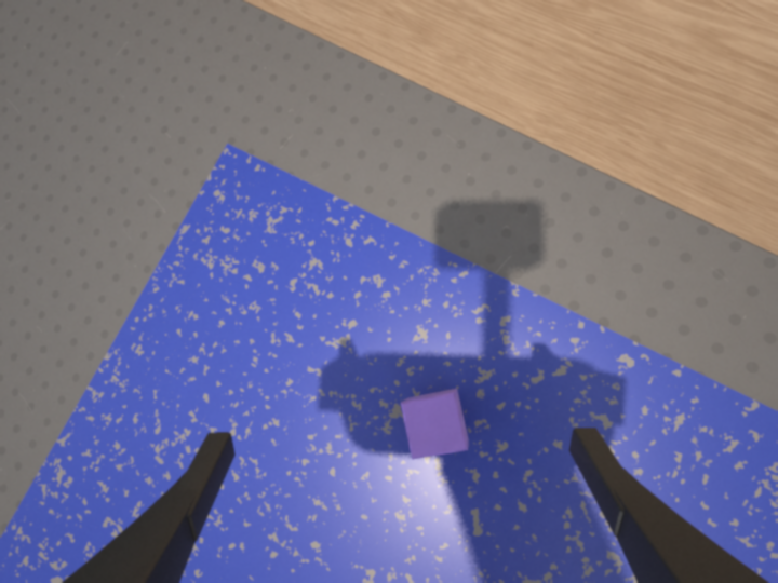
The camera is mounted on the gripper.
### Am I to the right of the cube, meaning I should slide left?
No.

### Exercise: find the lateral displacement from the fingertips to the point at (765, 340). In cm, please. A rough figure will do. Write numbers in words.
Twenty-one centimetres to the right.

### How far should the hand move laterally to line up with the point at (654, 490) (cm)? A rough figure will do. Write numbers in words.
Fourteen centimetres to the right.

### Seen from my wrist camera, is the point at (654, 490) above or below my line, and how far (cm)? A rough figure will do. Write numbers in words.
Ten centimetres down.

